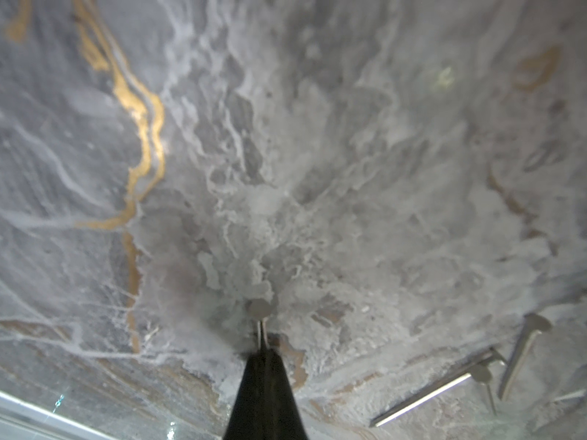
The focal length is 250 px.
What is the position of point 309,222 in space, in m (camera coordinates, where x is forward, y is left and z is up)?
(0.064, -0.004, -0.001)

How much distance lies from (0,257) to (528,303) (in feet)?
0.553

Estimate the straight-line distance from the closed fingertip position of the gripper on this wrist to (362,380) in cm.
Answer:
4.9

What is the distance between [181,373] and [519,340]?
0.142 meters

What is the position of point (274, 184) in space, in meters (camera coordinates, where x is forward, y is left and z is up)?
(0.057, 0.005, 0.008)

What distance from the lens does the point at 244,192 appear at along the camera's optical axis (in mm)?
57

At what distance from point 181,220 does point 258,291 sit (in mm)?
31

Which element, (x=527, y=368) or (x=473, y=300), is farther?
(x=527, y=368)

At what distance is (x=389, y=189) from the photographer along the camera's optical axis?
0.064 metres

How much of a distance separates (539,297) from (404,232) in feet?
0.226

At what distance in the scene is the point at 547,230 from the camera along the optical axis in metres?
0.082

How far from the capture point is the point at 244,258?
67mm

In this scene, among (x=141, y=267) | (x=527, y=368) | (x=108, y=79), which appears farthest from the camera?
(x=527, y=368)

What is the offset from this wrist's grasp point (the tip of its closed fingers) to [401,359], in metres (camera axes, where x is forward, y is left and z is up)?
(0.016, -0.056, -0.004)

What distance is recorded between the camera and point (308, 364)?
101 millimetres

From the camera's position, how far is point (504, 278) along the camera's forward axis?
9.1cm

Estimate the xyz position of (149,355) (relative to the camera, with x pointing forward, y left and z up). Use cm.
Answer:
(8.3, 5.2, -4.6)

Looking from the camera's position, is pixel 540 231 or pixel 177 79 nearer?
pixel 177 79

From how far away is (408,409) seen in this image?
0.459 ft

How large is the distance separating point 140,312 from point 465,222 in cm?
9.8

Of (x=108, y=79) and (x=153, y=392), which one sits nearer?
(x=108, y=79)

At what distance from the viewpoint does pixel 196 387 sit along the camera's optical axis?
98 mm

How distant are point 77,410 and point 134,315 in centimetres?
6.9

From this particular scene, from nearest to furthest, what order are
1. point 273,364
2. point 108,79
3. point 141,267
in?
1. point 108,79
2. point 141,267
3. point 273,364

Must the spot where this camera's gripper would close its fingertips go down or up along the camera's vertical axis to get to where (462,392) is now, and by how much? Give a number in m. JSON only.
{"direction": "down", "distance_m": 0.032}

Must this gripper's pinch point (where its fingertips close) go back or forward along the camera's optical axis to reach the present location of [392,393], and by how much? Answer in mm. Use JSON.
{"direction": "forward", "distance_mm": 32}

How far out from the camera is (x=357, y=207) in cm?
6.5
